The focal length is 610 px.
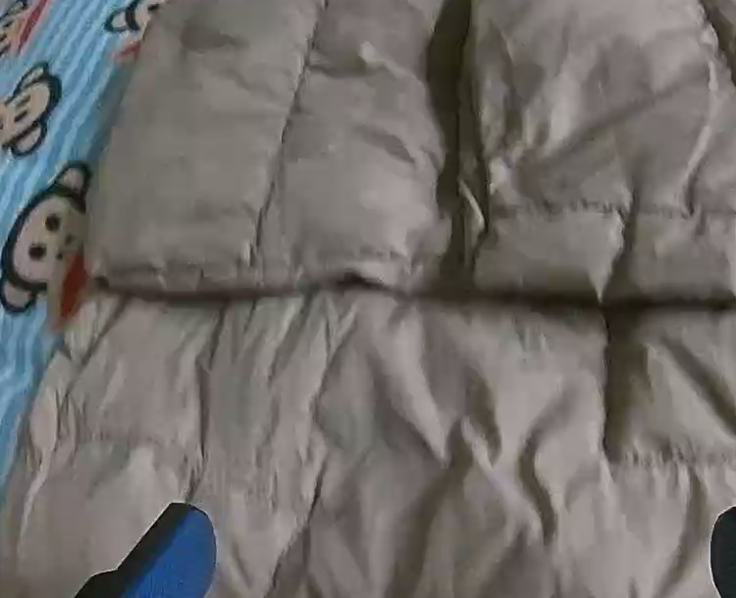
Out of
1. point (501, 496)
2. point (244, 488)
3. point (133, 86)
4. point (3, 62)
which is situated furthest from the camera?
point (3, 62)

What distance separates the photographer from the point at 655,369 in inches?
6.59

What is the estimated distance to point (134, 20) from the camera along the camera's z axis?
0.334 m

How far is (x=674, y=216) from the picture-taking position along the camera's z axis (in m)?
0.172

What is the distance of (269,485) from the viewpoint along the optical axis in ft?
0.590

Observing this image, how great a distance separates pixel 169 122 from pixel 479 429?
0.171 meters

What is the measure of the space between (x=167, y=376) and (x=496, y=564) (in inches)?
5.01

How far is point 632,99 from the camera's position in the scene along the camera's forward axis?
0.616 feet

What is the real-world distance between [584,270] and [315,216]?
91 mm

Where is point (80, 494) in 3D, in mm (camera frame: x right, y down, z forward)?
(-102, 65, 186)

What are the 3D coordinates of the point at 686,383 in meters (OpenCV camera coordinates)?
(0.095, 0.025, 0.162)

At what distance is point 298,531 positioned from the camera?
17.0 centimetres

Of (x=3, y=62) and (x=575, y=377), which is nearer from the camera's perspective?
(x=575, y=377)

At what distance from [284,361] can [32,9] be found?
1.242 feet

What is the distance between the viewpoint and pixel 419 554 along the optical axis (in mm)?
156

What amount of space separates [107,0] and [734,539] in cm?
43.5

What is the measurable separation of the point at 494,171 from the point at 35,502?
0.657 feet

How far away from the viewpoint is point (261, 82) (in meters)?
0.229

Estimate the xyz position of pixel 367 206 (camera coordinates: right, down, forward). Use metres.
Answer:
(0.000, -0.031, 0.202)

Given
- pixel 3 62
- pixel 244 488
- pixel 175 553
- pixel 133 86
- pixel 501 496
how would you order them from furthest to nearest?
1. pixel 3 62
2. pixel 133 86
3. pixel 244 488
4. pixel 501 496
5. pixel 175 553

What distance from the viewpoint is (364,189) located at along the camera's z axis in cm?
20.4

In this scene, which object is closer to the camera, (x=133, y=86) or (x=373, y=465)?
(x=373, y=465)

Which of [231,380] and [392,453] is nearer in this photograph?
[392,453]
